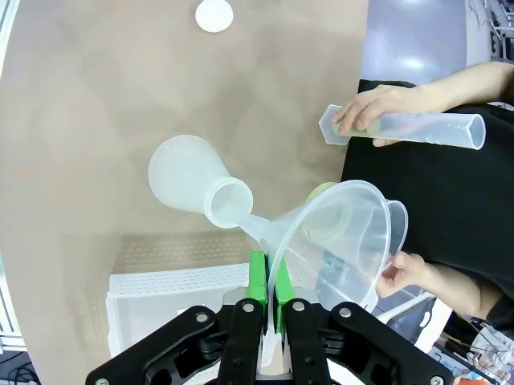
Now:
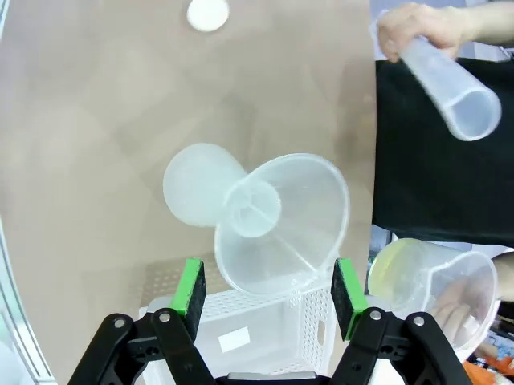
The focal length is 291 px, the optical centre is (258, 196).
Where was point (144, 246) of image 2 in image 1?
[123, 219]
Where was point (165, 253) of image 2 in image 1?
[141, 228]
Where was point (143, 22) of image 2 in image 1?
[154, 14]
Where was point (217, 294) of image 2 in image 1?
[182, 271]
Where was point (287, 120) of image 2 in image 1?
[268, 124]
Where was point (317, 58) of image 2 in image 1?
[307, 71]
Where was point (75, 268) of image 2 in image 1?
[58, 231]
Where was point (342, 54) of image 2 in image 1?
[330, 70]
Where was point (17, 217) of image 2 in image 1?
[11, 179]
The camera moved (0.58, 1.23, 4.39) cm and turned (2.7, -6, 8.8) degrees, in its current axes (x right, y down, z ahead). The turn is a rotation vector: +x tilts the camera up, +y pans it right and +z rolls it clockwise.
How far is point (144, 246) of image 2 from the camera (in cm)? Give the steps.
Same point in image 1: (123, 219)
Lens distortion: too large to triangulate
Depth by eye ≈ 34.9 cm
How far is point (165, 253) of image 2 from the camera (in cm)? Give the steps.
Same point in image 1: (141, 228)
Lens distortion: too large to triangulate
Depth by eye ≈ 36.3 cm
